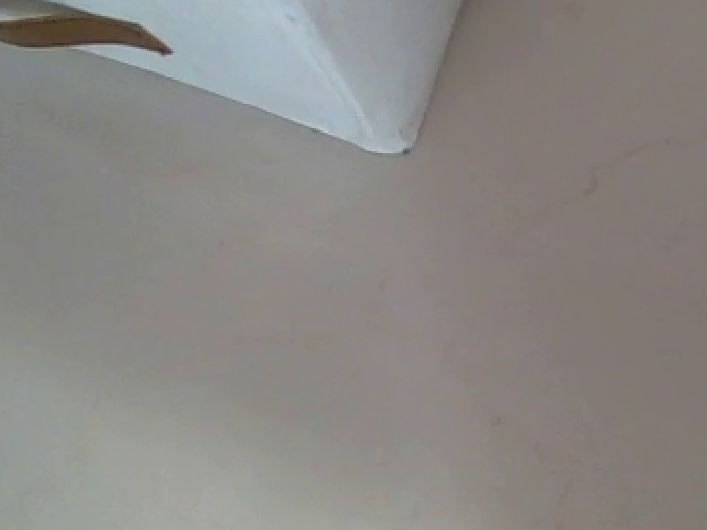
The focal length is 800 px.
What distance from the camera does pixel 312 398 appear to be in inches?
11.20

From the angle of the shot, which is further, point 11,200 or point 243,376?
point 11,200

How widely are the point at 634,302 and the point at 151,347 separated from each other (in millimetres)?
182

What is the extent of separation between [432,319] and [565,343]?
4.8 centimetres

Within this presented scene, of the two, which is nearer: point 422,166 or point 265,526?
point 265,526

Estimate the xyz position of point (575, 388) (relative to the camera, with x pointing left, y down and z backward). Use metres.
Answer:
(-0.073, 0.040, -0.253)

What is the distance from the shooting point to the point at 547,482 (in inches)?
9.58

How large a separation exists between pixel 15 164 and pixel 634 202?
0.276 metres

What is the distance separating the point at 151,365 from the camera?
31.4cm

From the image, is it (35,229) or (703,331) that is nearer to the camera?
(703,331)

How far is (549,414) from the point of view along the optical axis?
0.828 ft

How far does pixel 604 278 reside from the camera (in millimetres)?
266

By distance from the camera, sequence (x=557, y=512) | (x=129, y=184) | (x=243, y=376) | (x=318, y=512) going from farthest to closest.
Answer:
(x=129, y=184) → (x=243, y=376) → (x=318, y=512) → (x=557, y=512)

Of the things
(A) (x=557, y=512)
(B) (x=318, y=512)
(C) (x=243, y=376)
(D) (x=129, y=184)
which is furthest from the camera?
(D) (x=129, y=184)

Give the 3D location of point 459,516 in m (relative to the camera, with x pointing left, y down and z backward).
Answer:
(-0.034, 0.080, -0.248)

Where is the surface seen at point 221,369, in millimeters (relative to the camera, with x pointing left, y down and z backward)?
(48, 39, -303)

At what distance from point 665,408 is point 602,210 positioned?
2.95 inches

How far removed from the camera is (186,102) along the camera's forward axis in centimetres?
36.8

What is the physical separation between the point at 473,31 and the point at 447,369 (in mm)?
145

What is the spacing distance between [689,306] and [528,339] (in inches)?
2.13

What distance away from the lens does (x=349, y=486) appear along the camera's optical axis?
266 mm

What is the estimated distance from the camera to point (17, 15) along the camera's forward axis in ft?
1.157

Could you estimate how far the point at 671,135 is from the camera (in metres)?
0.280
